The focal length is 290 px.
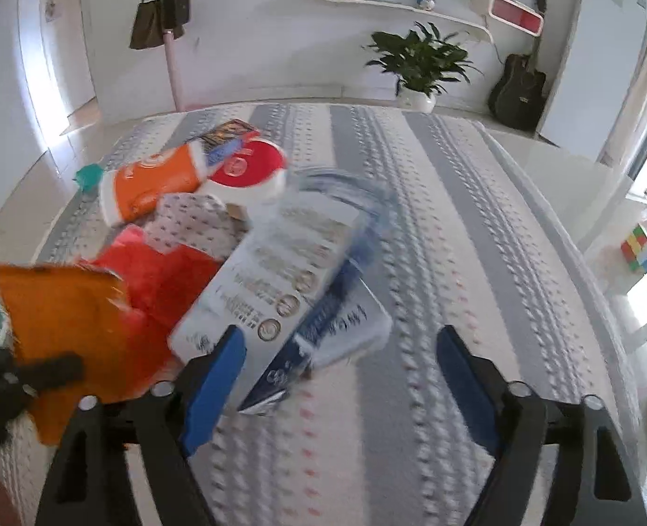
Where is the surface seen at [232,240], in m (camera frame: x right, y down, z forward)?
(-0.079, -0.019, 0.241)

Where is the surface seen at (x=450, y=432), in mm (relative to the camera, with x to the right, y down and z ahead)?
(79, 110, 150)

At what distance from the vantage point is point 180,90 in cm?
114.9

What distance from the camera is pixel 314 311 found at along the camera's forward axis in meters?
0.13

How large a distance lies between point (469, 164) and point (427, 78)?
103.9 cm

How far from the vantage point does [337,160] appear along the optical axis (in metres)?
0.33

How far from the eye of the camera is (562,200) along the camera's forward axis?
12.86 inches

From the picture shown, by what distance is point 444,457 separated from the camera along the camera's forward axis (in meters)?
0.14

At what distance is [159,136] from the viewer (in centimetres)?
37.0

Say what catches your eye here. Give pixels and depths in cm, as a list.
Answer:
- red-lidded bowl [250,168]: 25.4 cm
- orange paper cup [152,187]: 23.9 cm
- guitar [518,88]: 121.9 cm
- plant [420,64]: 101.9 cm
- dotted wrapper [189,219]: 22.5 cm
- grey striped rug [438,215]: 27.3 cm

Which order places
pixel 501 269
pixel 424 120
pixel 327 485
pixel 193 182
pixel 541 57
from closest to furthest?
1. pixel 327 485
2. pixel 501 269
3. pixel 193 182
4. pixel 424 120
5. pixel 541 57

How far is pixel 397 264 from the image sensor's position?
9.22 inches

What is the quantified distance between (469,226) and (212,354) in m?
0.26

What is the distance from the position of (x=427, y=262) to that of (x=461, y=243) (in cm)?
4.7

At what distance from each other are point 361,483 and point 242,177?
0.843ft

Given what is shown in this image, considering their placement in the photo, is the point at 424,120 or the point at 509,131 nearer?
the point at 424,120

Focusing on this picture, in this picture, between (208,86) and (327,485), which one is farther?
(208,86)

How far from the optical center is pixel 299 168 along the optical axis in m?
0.31
